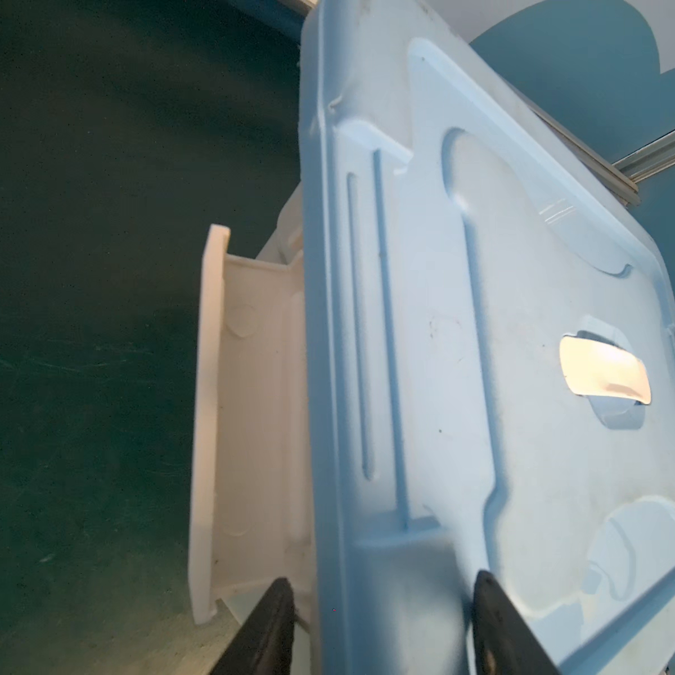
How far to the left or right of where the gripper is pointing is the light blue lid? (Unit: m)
Roughly 0.03 m to the right.

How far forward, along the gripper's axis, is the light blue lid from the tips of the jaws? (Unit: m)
About 0.07 m, forward only.

